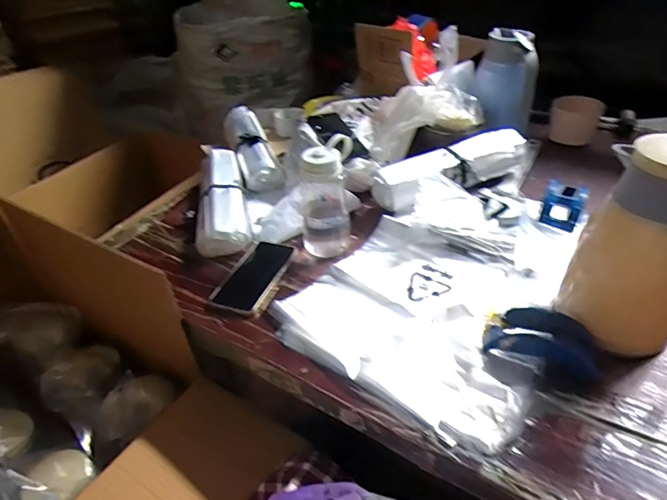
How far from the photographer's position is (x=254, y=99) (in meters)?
2.031

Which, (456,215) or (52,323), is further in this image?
(52,323)

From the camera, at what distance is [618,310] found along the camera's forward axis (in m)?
0.548

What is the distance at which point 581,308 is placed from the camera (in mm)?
578

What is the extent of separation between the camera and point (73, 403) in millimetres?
770

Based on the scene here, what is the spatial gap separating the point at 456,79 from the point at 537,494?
921mm

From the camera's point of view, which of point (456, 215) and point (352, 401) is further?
point (456, 215)

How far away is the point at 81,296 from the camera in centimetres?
97.9

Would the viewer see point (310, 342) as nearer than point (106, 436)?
Yes

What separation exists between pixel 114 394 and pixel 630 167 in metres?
0.780

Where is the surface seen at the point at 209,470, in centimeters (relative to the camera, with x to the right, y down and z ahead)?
(-20.2, 35.9, 72.2)

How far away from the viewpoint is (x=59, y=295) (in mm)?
970

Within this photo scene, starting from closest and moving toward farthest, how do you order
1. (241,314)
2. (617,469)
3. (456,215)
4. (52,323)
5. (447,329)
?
(617,469) → (447,329) → (241,314) → (456,215) → (52,323)

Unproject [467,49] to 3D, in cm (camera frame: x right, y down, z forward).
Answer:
(34.0, -50.8, 112.4)

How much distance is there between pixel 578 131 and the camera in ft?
3.397

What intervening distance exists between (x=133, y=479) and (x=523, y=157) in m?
0.890

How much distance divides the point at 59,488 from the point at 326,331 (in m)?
0.433

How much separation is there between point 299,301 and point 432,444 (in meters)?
0.282

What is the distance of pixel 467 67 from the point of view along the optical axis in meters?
1.085

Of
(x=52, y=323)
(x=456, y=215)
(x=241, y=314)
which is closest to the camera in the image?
(x=241, y=314)

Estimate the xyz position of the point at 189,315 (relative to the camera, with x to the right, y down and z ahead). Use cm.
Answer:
(-21.7, 9.9, 66.7)

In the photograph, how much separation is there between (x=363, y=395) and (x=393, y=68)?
0.822 m

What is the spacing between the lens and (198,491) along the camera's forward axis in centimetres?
71.0
